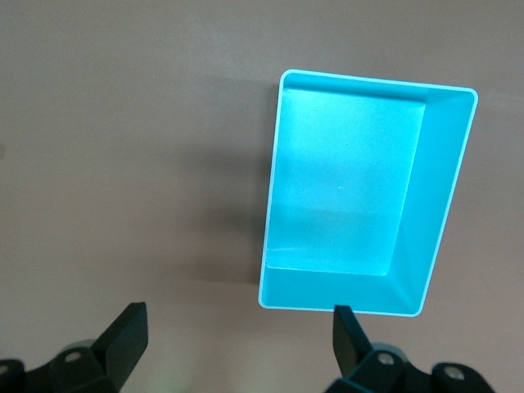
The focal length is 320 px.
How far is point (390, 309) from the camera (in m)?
0.47
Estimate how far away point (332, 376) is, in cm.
61.0
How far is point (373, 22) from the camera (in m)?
0.45
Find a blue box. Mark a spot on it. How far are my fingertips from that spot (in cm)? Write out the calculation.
Where the fingertips would meet: at (243, 313), depth: about 16.4 cm
Blue box: at (368, 151), depth: about 49.5 cm
Ahead = object depth - fingertip depth = 49.5 - 16.4 = 33.1 cm
Right of the fingertips: about 17.5 cm
Down from the fingertips: about -13.3 cm
Straight-line distance = sqrt(ahead^2 + right^2 + down^2) = sqrt(33.1^2 + 17.5^2 + (-13.3)^2) = 39.7 cm
